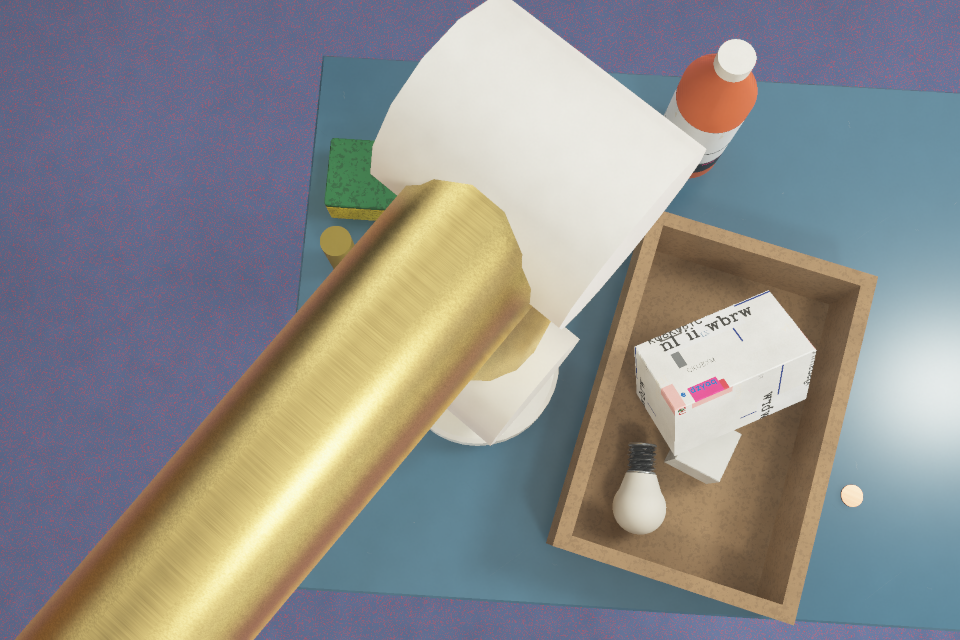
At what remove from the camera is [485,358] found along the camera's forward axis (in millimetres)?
438

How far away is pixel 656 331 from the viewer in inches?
33.73

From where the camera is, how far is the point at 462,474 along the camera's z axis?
832 mm

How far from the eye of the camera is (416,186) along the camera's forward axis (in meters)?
0.428

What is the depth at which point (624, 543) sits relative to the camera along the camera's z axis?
32.18 inches

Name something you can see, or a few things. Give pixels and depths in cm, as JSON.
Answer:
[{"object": "coin", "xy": [851, 495], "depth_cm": 82.8}, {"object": "bottle", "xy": [715, 99], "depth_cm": 75.1}]

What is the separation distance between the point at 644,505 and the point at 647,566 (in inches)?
2.17

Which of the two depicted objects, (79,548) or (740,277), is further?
(79,548)

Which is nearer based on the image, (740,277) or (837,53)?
(740,277)

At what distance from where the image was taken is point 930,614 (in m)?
0.809

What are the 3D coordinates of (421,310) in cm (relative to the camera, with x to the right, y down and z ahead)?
(-2.6, -0.4, 40.4)

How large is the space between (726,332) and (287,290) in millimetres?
1227

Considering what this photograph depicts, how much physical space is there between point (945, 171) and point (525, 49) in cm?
64.3

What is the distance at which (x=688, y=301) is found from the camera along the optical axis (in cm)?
86.3

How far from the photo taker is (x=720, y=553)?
0.816m

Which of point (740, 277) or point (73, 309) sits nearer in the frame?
point (740, 277)

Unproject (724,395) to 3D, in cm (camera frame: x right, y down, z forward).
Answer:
(19.2, 5.9, 72.7)

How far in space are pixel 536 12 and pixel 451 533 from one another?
141.6 cm
